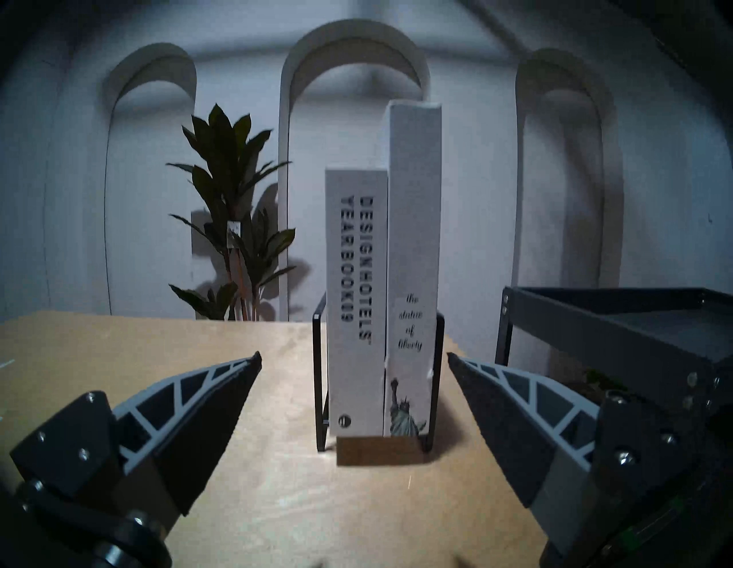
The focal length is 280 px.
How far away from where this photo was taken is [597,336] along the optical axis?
0.270 meters

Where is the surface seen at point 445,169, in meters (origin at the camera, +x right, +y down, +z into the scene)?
(0.448, -0.598, 1.426)

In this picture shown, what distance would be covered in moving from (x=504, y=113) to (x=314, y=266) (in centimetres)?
137.9

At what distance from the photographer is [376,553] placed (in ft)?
0.511

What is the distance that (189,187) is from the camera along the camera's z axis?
1.564m

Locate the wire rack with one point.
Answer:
(319, 381)

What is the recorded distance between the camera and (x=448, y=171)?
56.23 inches

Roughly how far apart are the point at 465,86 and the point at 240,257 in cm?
149.9

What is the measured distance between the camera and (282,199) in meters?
1.527

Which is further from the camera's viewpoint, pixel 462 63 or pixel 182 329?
pixel 462 63

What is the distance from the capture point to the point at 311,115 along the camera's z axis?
1.557 meters

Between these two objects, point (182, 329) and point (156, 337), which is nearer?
point (156, 337)

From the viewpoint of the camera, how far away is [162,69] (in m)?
1.473

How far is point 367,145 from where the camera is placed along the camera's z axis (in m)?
1.584

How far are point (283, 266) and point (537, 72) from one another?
6.786 feet

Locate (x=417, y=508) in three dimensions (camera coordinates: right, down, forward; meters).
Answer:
(0.044, 0.175, 0.193)

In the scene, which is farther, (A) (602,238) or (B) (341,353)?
(A) (602,238)

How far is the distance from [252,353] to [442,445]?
0.358 m
